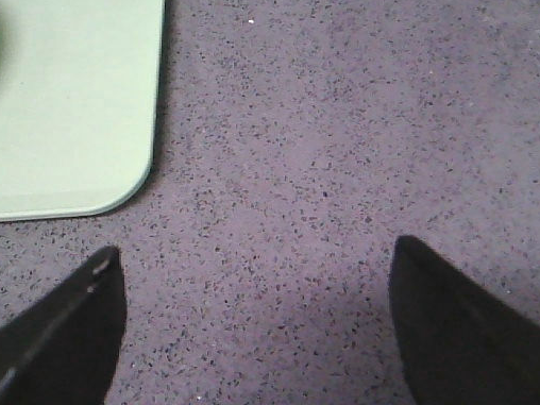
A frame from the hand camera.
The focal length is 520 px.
The lateral shift required before the jaws line up with the green tray at (43, 131) is 5.5 inches left.
Counting only the direction the gripper points, the green tray at (43, 131) is ahead of the jaw tips by 8.5 inches.
